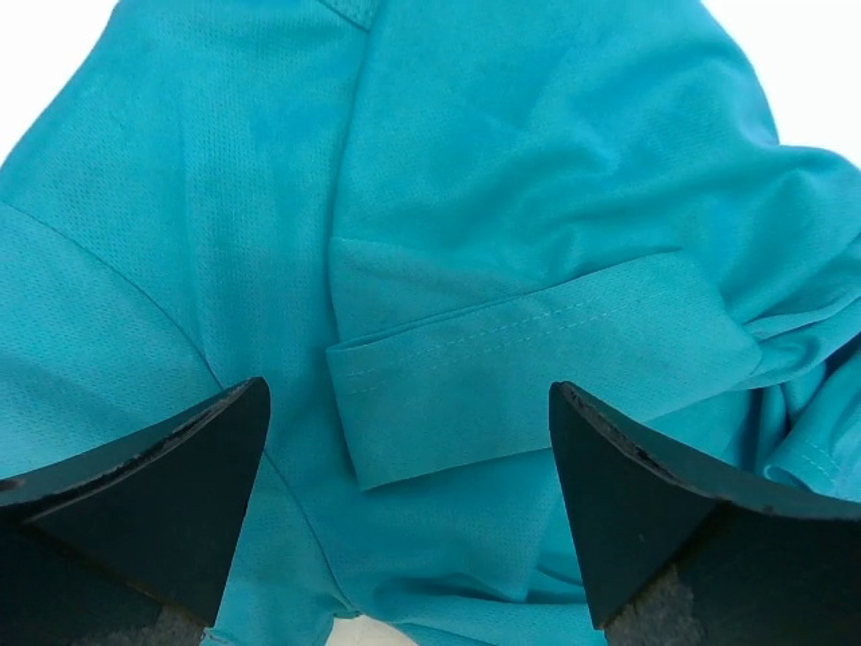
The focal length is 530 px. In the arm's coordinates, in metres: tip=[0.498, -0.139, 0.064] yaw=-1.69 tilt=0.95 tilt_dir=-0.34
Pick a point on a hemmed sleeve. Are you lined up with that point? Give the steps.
Hemmed sleeve: at (538, 370)
Spot straight below the gripper: (386, 382)
Error right in the picture ≈ 0.054 m
Error up in the picture ≈ 0.004 m
Picture right, in the arm's axes = (cos(yaw), sin(yaw)) = (cos(-1.69), sin(-1.69)) = (-0.119, -0.993)
Picture up, in the arm's axes = (-sin(yaw), cos(yaw)) = (0.993, -0.119)
Move = error right * picture right + error up * picture up = 0.054 * (-0.119, -0.993) + 0.004 * (0.993, -0.119) = (-0.002, -0.054) m
Target = tip + move = (0.498, -0.139) + (-0.002, -0.054) = (0.496, -0.193) m
Distance to move = sqrt((-0.002)^2 + (-0.054)^2) = 0.054 m
Lined up (within 0.02 m)? 0.054 >= 0.02, so no
